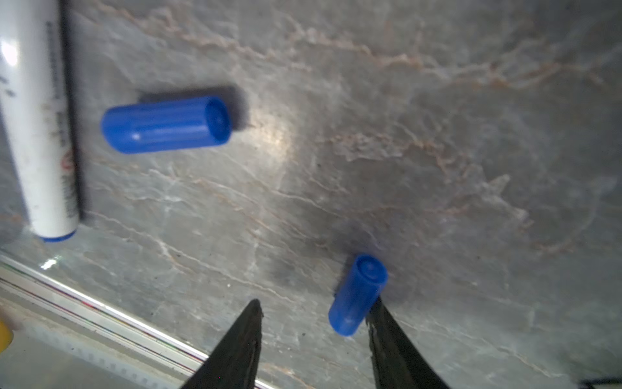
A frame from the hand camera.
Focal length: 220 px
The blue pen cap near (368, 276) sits 8.1cm from the camera.
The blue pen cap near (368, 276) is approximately 1.3cm in width.
